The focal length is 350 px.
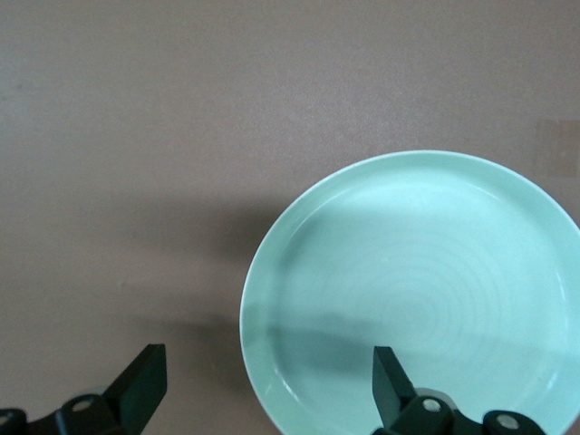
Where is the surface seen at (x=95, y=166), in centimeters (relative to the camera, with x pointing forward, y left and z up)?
(19.9, 11.3, 3.1)

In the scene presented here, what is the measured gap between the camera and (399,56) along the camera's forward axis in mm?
181

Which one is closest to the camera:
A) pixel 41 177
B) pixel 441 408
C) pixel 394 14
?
pixel 441 408

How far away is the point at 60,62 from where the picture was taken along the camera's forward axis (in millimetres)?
193

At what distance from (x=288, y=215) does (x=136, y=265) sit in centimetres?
9.7

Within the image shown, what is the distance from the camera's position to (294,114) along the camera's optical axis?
188mm

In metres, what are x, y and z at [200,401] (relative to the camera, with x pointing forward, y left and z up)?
(0.213, 0.056, -0.110)

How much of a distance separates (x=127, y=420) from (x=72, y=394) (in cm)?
14.0

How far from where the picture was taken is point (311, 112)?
0.188m

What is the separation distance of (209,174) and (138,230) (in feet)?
0.176

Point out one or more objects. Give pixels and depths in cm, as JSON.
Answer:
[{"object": "green plate", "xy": [418, 290], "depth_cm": 19.3}]

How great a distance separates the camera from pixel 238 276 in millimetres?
202

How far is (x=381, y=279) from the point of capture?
194 mm

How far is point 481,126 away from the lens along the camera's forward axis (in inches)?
7.20

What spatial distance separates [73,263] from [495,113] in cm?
25.1

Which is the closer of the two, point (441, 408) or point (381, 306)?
point (441, 408)

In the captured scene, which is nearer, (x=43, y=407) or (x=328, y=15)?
(x=328, y=15)

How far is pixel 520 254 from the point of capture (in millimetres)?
186
